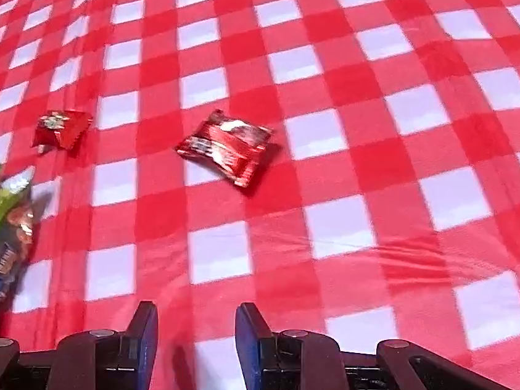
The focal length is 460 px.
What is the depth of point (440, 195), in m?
0.19
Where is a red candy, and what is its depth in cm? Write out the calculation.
Location: (229, 145)
Edge pixels: (213, 166), (239, 119)
Size in pixels = √((239 - 213)² + (166 - 119)²) = 54 px
Real size ≈ 2.8 cm
Distance = focal length × real size / size in pixels = 460 × 2.8 / 54 = 23.9 cm
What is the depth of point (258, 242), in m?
0.21
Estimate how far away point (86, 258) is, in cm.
23.5
